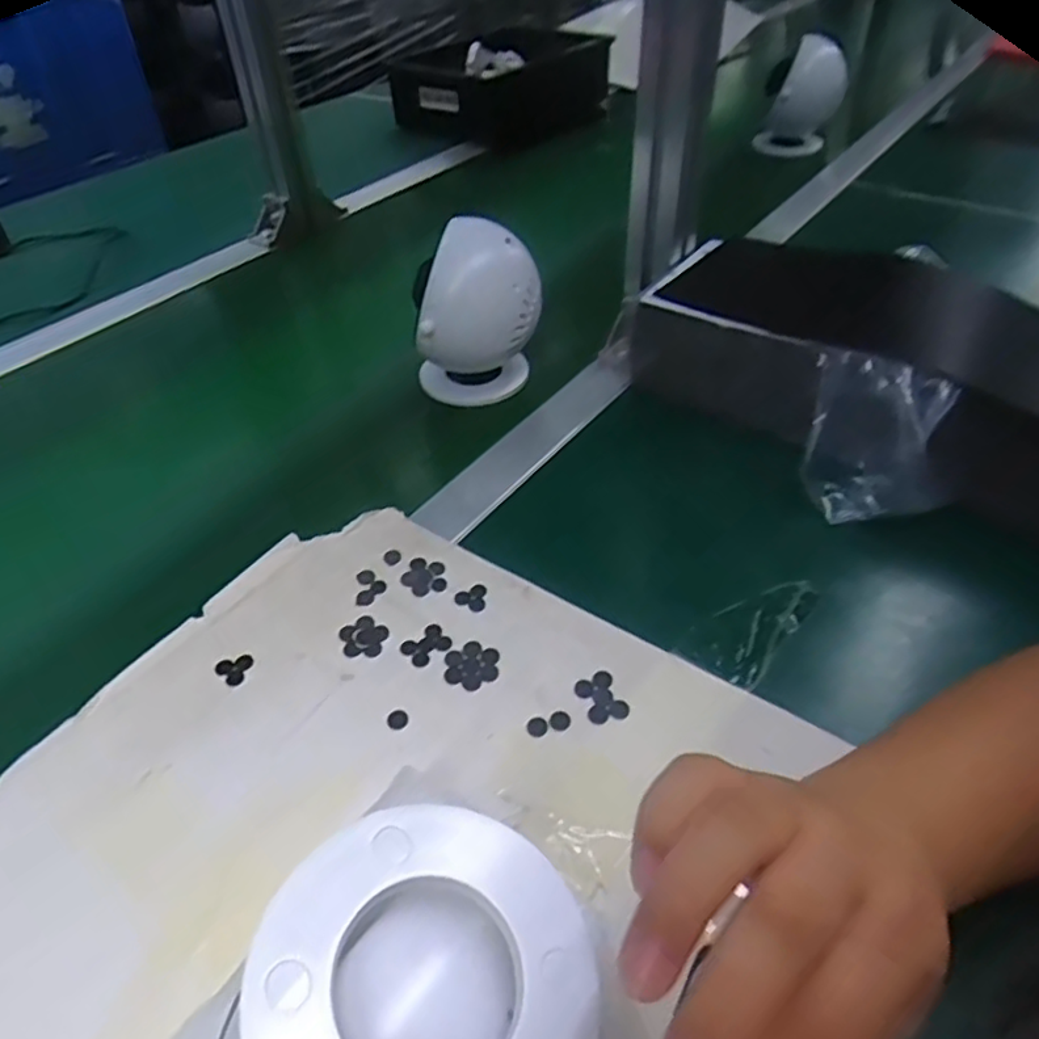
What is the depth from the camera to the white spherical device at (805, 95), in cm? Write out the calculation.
Edge pixels: (831, 37), (772, 157)
Actual size across the view ≈ 17.6 cm
Apparent size = √((831 − 772)² + (157 − 37)²) = 134 px
Focal length ≈ 750 px
Distance from the camera = focal length × actual size ÷ apparent size = 750 × 17.6 ÷ 134 = 98.5 cm
